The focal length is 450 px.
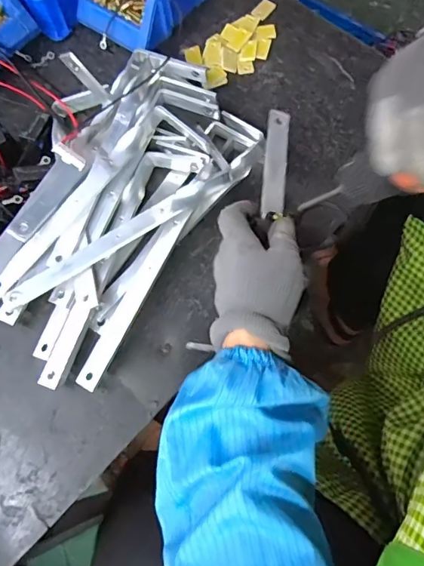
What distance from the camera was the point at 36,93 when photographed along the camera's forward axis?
1.656 feet

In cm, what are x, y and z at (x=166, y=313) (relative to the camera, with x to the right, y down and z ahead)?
(-4.3, 2.8, 44.2)

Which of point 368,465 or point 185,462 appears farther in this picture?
point 368,465

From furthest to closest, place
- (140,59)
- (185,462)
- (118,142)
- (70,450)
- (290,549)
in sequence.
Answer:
(140,59) → (118,142) → (70,450) → (185,462) → (290,549)

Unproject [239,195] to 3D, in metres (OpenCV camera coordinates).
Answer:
(0.030, -0.095, 0.477)

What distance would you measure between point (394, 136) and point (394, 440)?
1.189 ft

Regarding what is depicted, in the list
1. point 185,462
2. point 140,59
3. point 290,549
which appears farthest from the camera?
point 140,59

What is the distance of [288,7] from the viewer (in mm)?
549

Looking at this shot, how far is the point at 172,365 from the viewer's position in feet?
1.388

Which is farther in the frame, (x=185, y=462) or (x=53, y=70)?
(x=53, y=70)

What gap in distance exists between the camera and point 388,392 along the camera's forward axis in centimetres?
65.0

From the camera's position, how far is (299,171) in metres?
0.480

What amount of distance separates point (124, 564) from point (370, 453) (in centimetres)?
81.3

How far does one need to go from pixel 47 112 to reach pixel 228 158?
0.659 feet

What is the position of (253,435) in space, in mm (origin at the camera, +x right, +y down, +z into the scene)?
(28, 102, 311)

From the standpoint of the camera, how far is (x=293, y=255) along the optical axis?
361 millimetres

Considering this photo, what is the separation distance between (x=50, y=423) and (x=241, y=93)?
40.1 cm

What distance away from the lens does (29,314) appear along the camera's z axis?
44.9 cm

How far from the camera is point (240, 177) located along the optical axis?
448mm

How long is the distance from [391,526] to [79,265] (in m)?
0.376

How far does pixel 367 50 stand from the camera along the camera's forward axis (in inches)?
20.27

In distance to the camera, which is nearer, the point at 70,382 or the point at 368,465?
the point at 70,382

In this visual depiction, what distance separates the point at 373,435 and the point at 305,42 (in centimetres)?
47.9
